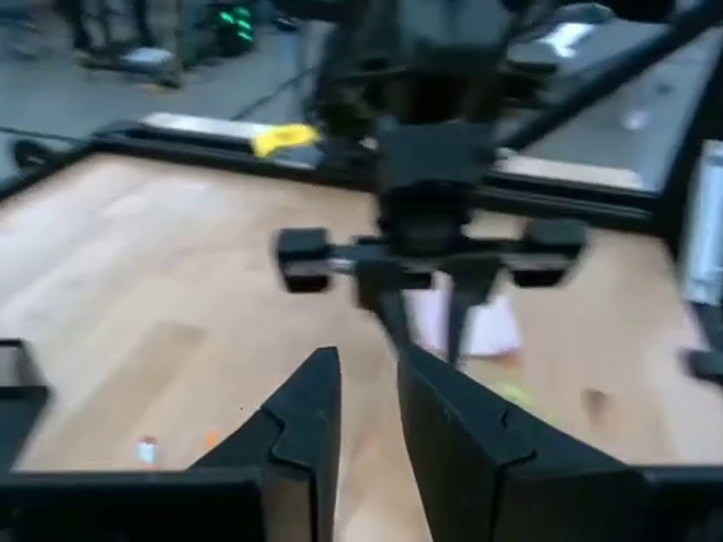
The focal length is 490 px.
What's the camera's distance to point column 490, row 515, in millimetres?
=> 62
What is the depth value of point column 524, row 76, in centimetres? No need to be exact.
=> 88
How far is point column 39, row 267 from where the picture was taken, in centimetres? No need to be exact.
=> 45
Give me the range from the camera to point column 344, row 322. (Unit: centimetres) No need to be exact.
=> 41
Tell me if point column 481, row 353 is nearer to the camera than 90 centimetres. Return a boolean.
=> true
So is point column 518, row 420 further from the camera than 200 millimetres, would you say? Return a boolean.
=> false
